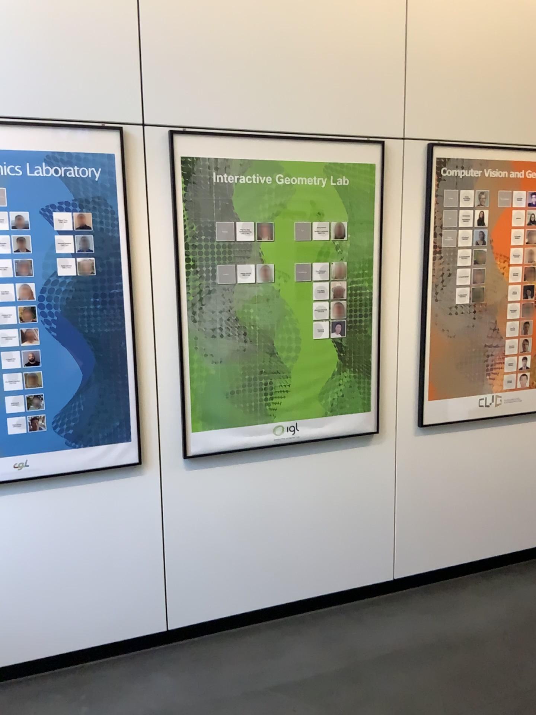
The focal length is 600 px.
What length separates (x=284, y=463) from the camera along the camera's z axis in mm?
2645

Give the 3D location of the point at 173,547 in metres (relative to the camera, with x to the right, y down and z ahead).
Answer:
(-0.40, 0.84, 2.53)

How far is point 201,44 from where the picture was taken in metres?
2.26

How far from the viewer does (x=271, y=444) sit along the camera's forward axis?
259cm

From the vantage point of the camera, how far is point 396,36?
99.2 inches

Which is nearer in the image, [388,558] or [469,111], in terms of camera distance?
[469,111]

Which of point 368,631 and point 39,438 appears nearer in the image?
point 39,438

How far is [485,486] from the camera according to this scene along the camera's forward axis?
3.06 metres

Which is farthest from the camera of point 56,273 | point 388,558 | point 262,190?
point 388,558

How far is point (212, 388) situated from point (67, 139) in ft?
3.56

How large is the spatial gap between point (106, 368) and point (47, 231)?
0.55 m

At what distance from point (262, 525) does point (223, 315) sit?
0.96 meters

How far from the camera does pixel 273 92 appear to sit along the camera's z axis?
7.79ft

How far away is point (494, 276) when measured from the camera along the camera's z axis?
2836 mm

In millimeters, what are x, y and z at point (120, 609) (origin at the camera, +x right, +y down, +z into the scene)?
(-615, 1085, 2492)

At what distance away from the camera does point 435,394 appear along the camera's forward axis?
2.84m

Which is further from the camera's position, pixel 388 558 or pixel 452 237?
pixel 388 558

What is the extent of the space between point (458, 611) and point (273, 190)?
6.88ft

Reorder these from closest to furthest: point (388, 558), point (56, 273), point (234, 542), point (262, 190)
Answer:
1. point (56, 273)
2. point (262, 190)
3. point (234, 542)
4. point (388, 558)

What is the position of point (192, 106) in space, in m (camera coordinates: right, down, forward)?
(-0.28, -0.93, 2.28)

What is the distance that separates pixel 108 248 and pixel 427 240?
1.41 meters

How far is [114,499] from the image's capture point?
7.89 ft

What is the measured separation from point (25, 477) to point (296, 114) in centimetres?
178
